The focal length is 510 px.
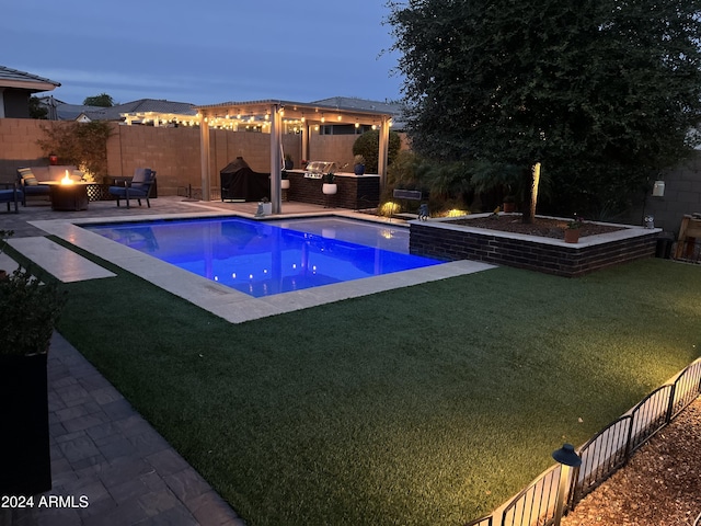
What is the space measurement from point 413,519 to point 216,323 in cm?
290

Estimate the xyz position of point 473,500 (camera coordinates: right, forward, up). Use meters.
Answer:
(0.57, 2.36, -1.09)

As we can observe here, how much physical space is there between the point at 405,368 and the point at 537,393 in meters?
0.92

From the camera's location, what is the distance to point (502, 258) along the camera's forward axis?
7.69 meters

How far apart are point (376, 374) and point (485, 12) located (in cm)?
554

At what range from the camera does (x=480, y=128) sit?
7.89 m

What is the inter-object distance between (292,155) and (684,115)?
1376 centimetres

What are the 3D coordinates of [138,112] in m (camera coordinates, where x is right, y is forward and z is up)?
(-8.17, 19.83, 5.81)

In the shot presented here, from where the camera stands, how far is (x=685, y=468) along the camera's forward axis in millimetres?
2758

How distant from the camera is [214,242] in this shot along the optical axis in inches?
404

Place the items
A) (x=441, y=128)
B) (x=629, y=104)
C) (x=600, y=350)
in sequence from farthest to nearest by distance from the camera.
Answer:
(x=441, y=128), (x=629, y=104), (x=600, y=350)

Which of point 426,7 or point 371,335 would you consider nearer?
point 371,335

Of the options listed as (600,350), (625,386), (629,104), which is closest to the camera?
(625,386)

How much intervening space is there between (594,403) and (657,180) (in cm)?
791

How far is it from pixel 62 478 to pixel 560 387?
305cm

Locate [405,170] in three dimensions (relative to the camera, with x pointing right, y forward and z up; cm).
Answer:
(148, 1373, 247)

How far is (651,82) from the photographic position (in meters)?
6.52

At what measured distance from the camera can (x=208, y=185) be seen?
51.4 ft

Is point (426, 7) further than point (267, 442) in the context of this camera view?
Yes

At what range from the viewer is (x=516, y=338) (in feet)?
14.9

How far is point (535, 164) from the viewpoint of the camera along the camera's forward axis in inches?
314

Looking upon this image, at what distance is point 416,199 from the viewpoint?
13.6 metres

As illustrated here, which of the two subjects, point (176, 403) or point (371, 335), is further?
point (371, 335)
